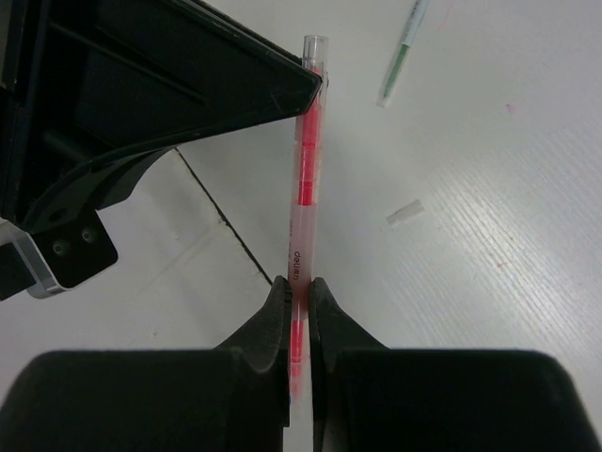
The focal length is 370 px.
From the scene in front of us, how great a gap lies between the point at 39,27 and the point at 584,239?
1.170ft

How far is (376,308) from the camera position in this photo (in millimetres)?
340

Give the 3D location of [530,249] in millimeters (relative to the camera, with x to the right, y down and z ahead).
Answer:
(184, 17, 301)

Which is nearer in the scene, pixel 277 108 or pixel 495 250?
pixel 277 108

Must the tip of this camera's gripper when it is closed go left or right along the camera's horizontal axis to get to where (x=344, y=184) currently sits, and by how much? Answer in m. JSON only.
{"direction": "right", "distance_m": 0.038}

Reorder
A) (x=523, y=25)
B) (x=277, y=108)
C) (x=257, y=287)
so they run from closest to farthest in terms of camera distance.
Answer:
1. (x=277, y=108)
2. (x=523, y=25)
3. (x=257, y=287)

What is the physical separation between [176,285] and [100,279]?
10.3 cm

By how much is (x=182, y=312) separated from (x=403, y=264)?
238 mm

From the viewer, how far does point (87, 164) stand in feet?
0.418

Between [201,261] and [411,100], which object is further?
[201,261]

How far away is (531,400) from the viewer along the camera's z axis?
31mm

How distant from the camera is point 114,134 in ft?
0.419

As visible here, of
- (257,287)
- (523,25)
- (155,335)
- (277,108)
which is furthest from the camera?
(155,335)

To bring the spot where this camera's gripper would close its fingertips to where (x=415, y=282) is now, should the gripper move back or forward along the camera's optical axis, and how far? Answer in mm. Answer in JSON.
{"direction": "forward", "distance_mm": 180}

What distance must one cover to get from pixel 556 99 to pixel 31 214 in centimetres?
35.0

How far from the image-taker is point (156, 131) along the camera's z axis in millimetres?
124

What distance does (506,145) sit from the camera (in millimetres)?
301

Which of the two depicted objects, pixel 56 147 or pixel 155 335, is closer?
pixel 56 147

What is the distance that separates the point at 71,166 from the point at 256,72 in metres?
0.075

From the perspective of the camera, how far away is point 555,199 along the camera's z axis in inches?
11.56

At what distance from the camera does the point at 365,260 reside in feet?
1.116

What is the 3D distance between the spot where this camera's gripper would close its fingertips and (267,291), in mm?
225

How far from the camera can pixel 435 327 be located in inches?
12.86

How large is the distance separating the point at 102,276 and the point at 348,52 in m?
0.359

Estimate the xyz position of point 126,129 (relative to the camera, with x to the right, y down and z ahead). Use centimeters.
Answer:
(-6.1, -3.4, 12.6)

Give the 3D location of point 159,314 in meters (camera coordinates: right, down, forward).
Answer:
(-0.161, 0.095, 0.406)

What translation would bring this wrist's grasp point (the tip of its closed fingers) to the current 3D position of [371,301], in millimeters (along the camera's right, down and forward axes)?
(62, 44, 193)
